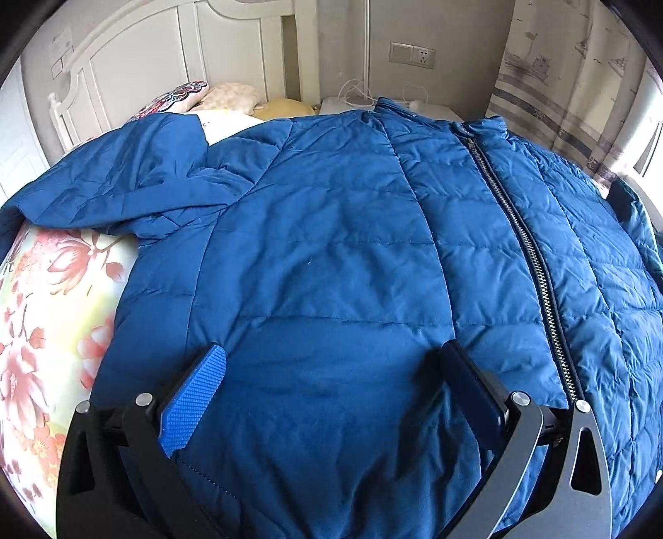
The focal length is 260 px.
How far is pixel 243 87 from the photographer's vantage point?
690 millimetres

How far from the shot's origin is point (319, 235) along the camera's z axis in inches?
5.60

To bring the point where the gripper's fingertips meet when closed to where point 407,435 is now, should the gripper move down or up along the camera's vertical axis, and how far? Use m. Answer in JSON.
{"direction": "down", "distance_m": 0.028}

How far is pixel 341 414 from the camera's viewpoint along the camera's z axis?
3.44 inches

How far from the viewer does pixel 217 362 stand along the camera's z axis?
0.306 feet

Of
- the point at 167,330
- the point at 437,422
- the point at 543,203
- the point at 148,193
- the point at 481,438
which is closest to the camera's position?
the point at 481,438

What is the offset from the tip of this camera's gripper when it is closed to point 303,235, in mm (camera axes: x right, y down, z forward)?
(-15, -55, 12)

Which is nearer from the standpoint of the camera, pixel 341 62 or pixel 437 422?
pixel 437 422

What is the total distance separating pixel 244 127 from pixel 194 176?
0.536 feet

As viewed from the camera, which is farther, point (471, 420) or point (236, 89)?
point (236, 89)

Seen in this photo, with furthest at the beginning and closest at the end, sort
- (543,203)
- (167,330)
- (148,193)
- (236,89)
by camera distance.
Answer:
(236,89), (543,203), (148,193), (167,330)

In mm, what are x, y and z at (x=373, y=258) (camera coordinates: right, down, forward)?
(22, -8, 131)

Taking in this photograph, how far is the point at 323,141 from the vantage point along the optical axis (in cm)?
21.2

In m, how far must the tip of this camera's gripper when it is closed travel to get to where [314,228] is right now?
0.062

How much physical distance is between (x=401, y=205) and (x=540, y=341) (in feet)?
0.388

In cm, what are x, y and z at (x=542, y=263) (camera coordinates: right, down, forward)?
(14.0, -0.6, 12.7)

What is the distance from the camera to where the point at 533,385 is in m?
0.084

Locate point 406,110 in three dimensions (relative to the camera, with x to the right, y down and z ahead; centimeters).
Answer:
(9.2, -19.8, 25.8)

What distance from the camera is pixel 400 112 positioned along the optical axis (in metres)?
0.256

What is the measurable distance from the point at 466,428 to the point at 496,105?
36.17 inches

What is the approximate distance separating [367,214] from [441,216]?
1.93 inches

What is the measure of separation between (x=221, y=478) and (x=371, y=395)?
7.0cm

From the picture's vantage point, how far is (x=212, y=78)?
67.8cm

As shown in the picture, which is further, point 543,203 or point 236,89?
point 236,89

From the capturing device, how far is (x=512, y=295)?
0.116 metres

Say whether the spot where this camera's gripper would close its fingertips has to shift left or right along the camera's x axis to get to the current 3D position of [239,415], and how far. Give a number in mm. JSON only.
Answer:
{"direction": "left", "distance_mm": 36}
